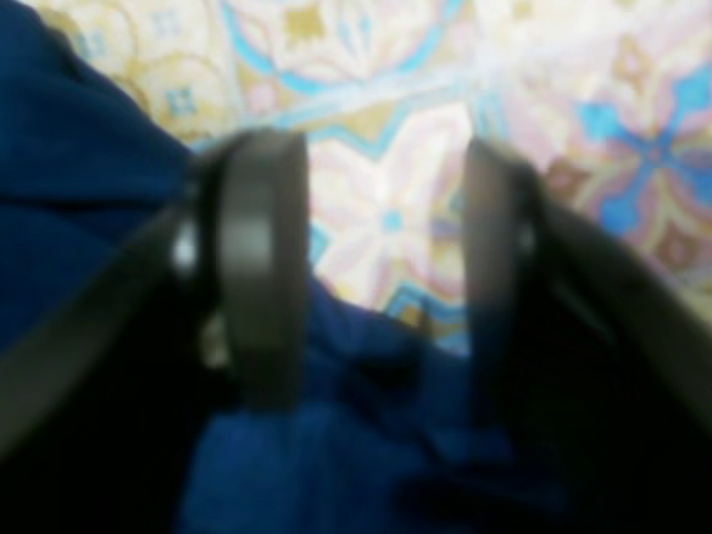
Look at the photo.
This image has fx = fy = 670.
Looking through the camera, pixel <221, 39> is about 22.6 centimetres away.
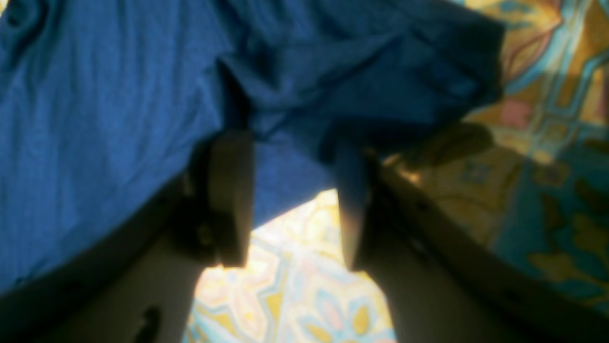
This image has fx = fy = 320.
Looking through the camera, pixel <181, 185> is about 8.7 centimetres away.
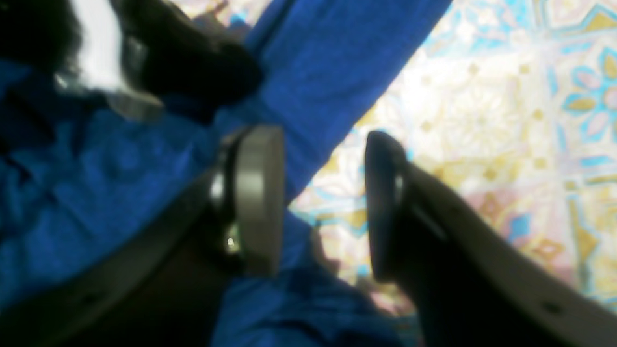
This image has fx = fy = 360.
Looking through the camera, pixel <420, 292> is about 8.6 centimetres away.
